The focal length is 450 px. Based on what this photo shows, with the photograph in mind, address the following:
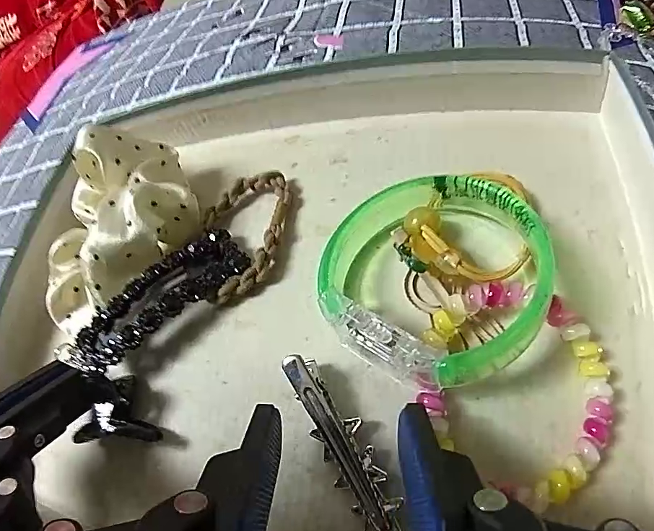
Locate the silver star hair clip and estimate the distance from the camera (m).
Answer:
[342, 450], 0.123 m

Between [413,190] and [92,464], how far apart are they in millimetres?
169

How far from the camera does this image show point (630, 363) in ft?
0.39

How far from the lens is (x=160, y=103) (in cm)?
21.9

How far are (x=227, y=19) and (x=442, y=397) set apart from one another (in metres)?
0.35

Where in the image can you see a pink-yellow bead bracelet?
[587, 428]

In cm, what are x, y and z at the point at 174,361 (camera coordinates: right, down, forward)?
(-6.1, 3.7, 16.5)

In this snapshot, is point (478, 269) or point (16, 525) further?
point (478, 269)

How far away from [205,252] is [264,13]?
9.82 inches

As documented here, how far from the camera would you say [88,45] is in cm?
45.4

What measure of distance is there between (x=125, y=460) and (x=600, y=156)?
0.764 feet

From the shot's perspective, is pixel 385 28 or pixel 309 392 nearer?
pixel 309 392

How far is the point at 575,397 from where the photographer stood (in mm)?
118

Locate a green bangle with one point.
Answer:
[436,277]

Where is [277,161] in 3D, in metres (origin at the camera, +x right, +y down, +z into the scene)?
(-0.023, -0.049, 0.206)

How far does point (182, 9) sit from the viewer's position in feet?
1.31

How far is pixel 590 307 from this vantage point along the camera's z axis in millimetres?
131

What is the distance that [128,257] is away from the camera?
0.555 feet

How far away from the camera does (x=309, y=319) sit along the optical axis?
15.8 centimetres

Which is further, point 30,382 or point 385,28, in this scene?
point 385,28
